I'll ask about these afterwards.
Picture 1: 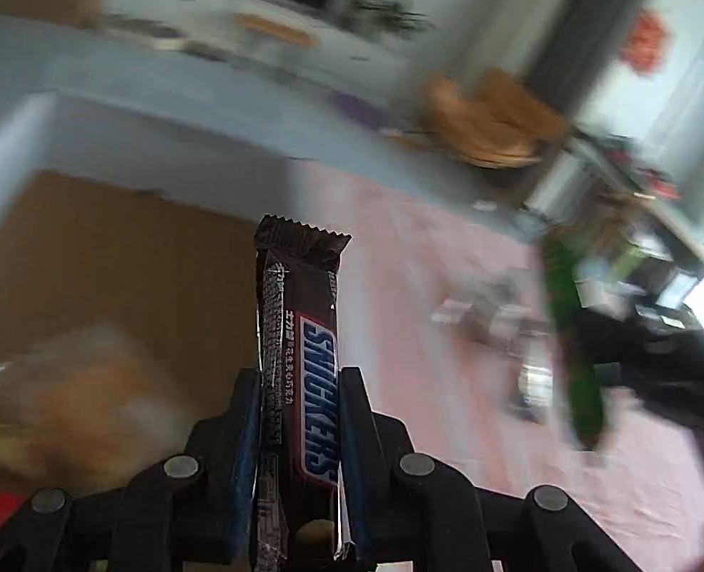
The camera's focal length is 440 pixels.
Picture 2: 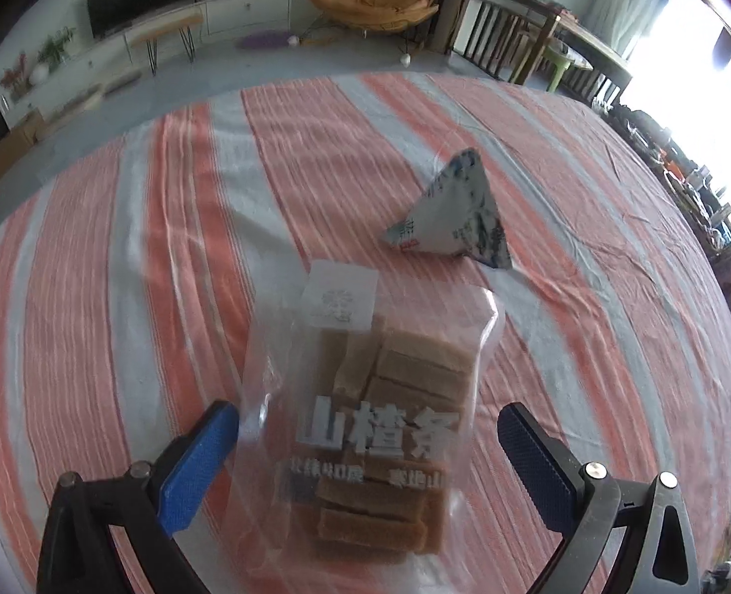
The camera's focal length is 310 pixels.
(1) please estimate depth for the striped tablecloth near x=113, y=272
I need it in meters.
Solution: approx. 0.12 m
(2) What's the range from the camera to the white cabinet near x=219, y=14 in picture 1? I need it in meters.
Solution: approx. 2.29 m
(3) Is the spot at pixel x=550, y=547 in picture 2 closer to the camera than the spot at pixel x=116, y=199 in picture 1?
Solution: yes
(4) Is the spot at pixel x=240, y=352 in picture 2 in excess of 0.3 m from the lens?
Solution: no
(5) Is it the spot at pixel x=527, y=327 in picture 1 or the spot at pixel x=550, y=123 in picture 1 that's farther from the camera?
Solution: the spot at pixel x=550, y=123 in picture 1
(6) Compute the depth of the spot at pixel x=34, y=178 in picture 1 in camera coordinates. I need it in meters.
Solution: approx. 0.38 m
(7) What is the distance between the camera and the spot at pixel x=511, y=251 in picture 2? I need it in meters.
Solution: approx. 0.16 m
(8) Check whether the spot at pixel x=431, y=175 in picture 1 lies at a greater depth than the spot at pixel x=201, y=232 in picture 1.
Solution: yes
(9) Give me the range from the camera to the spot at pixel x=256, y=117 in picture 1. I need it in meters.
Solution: approx. 2.00 m
